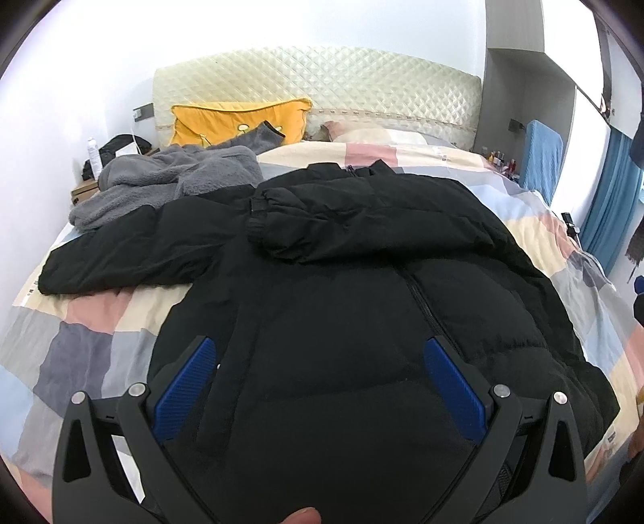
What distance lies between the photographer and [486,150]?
113.6 centimetres

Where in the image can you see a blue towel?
(539, 157)

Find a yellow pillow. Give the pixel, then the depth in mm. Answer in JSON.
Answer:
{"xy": [233, 121], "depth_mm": 869}

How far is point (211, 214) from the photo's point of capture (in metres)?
0.39

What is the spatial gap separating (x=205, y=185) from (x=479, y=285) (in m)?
0.52

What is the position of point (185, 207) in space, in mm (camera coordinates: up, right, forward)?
(105, -238, 391)

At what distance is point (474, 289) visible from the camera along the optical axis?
0.850ft

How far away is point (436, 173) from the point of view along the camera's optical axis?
2.232 feet

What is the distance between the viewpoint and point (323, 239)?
317mm

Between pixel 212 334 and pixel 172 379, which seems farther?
pixel 212 334

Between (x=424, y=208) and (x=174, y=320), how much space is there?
0.35m

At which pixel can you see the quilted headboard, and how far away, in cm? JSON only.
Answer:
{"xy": [322, 80], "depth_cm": 89.9}

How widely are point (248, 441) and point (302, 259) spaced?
222 mm

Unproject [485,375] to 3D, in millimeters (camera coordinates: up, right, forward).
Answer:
(-92, 141, 161)

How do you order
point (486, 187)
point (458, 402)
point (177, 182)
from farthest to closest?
1. point (486, 187)
2. point (177, 182)
3. point (458, 402)

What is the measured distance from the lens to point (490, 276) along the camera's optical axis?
300 mm

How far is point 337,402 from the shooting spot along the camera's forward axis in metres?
0.17

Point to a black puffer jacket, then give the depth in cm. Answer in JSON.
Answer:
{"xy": [342, 306], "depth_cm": 25.1}

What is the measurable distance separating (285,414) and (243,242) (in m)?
0.25

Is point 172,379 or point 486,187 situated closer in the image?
point 172,379

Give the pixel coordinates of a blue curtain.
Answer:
(607, 209)

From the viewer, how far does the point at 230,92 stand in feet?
2.89

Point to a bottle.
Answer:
[92, 153]
